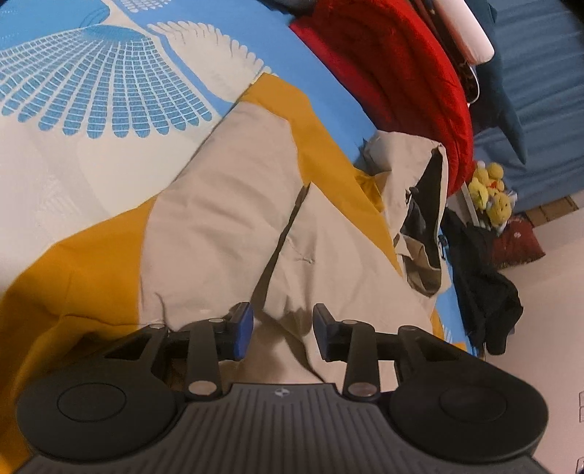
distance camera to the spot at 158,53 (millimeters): 175
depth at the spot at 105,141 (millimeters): 130
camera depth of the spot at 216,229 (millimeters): 140
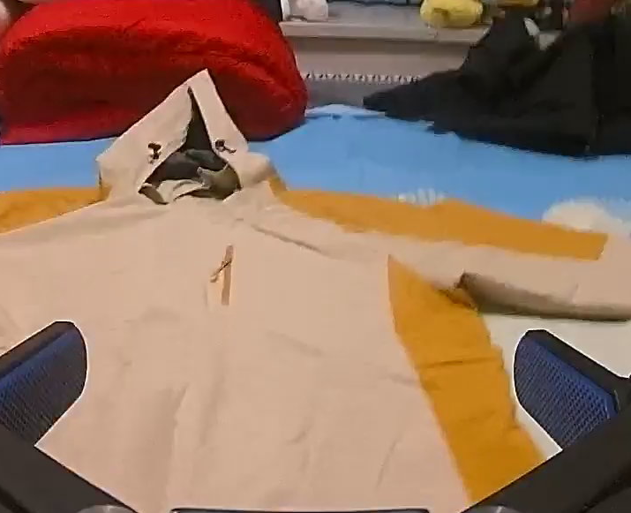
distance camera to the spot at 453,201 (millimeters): 871
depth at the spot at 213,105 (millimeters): 991
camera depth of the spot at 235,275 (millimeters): 696
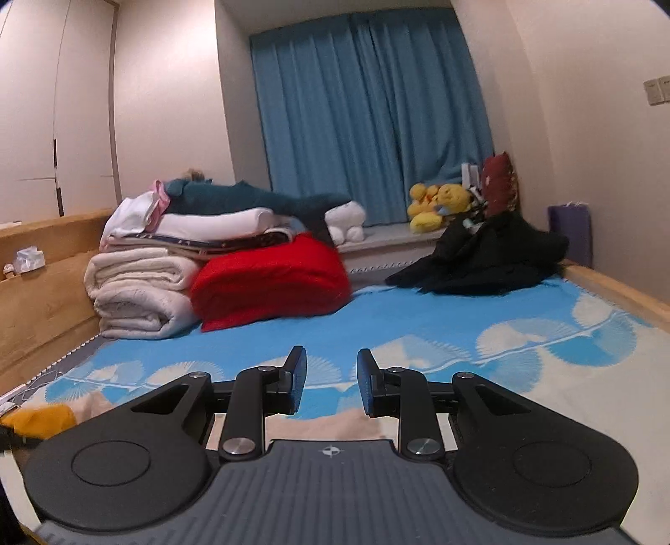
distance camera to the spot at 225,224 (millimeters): 1152
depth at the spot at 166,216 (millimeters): 1231
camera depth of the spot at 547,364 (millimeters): 518
